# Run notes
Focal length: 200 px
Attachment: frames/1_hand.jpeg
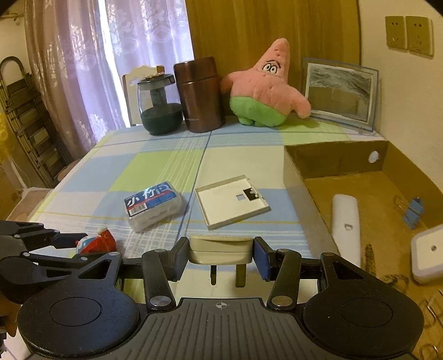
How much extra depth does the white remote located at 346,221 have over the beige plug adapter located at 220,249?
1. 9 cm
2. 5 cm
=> 1.
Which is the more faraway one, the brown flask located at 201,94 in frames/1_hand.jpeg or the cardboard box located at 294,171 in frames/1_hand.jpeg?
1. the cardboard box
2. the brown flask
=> 2.
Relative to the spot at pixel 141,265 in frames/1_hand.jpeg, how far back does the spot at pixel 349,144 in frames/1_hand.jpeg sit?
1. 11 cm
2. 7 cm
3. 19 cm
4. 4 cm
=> 3.
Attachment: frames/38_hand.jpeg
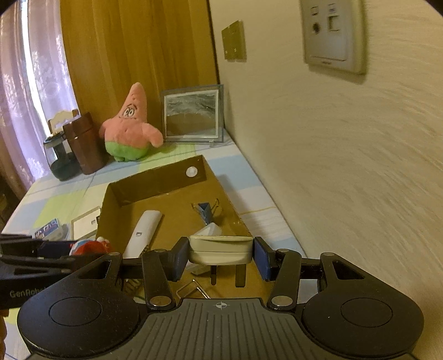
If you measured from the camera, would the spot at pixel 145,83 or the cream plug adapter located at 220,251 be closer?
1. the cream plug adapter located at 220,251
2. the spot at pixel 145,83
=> 1.
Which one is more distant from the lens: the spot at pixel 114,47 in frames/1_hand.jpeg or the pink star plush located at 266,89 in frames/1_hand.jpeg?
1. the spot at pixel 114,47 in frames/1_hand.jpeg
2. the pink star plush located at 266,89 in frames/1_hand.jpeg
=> 1.
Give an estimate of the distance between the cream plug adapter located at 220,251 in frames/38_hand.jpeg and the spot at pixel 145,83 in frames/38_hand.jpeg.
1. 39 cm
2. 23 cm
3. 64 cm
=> 3.
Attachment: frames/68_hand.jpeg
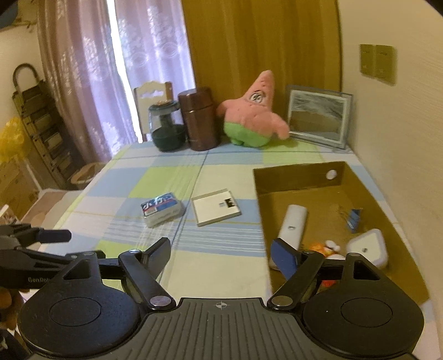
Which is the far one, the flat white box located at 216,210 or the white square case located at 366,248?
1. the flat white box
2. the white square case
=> 1.
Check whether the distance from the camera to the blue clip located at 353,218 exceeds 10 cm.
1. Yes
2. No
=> 1.
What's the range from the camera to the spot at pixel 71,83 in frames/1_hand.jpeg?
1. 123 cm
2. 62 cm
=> 1.
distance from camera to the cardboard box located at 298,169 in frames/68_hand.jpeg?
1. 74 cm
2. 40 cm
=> 2.
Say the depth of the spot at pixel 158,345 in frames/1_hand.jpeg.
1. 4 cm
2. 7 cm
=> 1.
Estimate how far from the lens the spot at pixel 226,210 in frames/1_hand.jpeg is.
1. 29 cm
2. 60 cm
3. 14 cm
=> 1.
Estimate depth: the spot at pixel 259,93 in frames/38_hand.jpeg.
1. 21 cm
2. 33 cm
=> 2.
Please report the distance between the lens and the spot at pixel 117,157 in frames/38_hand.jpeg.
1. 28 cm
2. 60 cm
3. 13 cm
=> 2.
